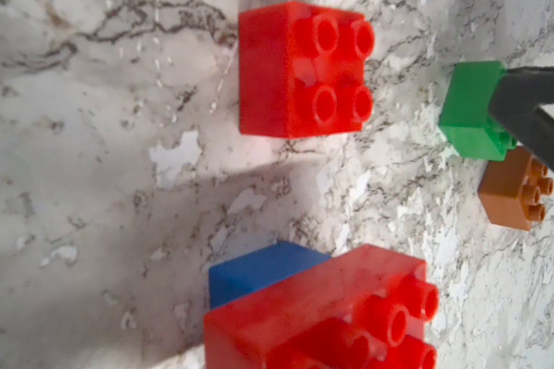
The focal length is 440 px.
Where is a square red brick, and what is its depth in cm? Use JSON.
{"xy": [299, 69], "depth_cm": 10.8}
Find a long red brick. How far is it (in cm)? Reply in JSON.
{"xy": [315, 364], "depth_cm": 8.5}
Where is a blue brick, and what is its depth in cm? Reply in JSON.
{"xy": [263, 273], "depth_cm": 11.6}
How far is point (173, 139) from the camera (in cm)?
11.0
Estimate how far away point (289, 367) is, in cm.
8.5
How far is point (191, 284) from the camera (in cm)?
11.8
